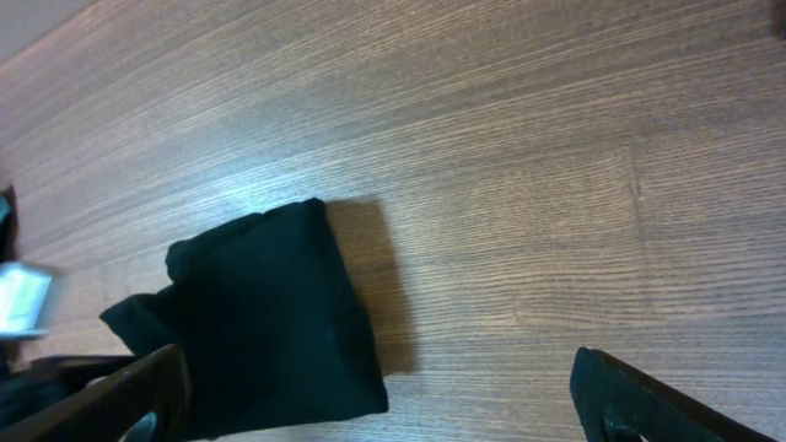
<question>Distance the end effector must still advance to come level with the cloth near column 260, row 311? No need to be exact. Don't use digits.</question>
<answer>Fifteen centimetres.</answer>
<question>Left or right of the gripper: the cloth near column 260, row 311?</question>
<answer>Left.</answer>
